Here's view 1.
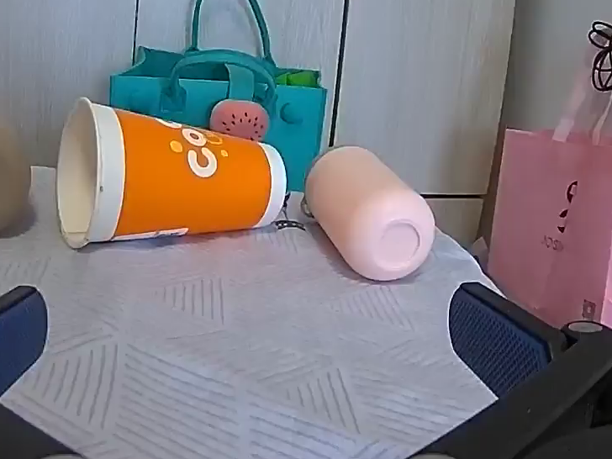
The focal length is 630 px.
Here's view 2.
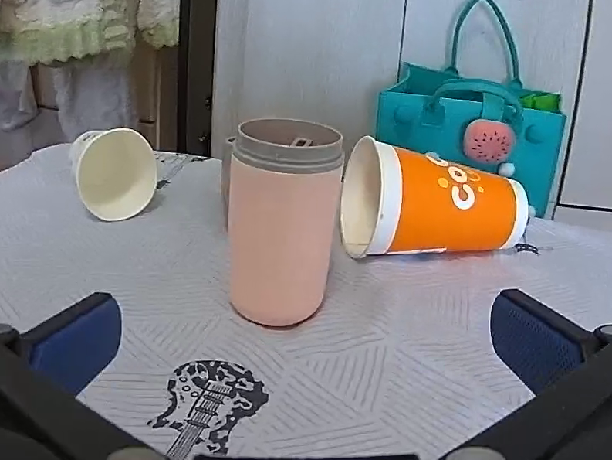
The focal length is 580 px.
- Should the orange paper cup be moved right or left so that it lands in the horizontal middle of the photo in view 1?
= right
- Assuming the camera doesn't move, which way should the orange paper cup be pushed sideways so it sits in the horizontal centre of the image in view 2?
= left
